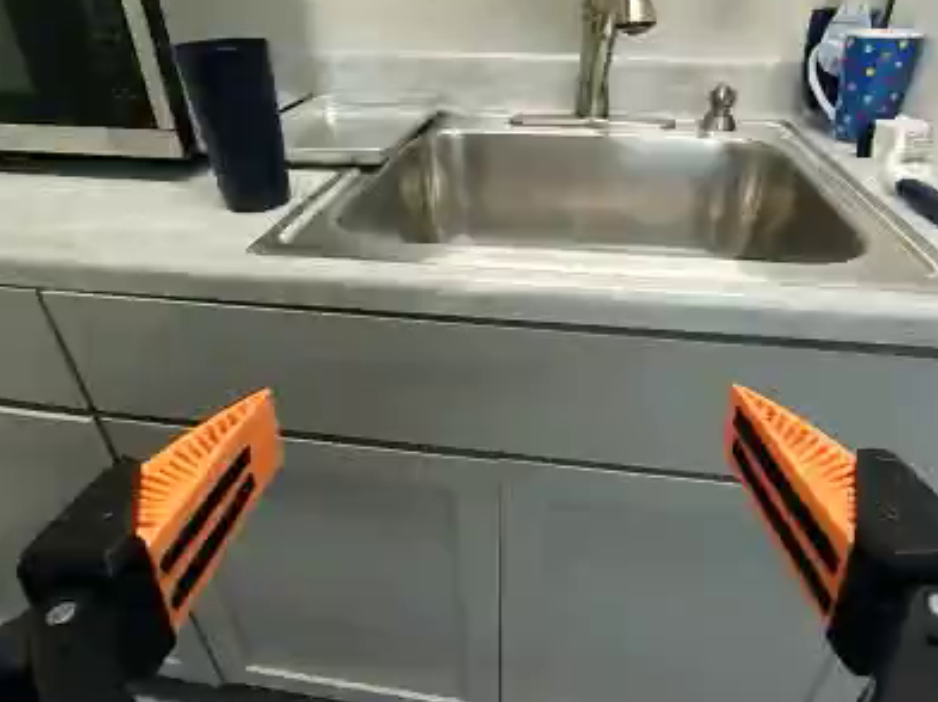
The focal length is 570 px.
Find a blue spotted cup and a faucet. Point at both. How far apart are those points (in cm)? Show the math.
Blue spotted cup: at (881, 60), depth ≈ 71.0 cm
Faucet: at (614, 8), depth ≈ 65.5 cm
Offset across the image ≈ 35.3 cm
Depth offset = 71.0 − 65.5 = 5.5 cm
Distance = √(offset across the image² + depth offset²) = √(35.3² + 5.5²) = 35.7 cm
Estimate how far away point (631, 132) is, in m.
0.851
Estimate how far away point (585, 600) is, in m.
0.668
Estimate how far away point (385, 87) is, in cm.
98.3
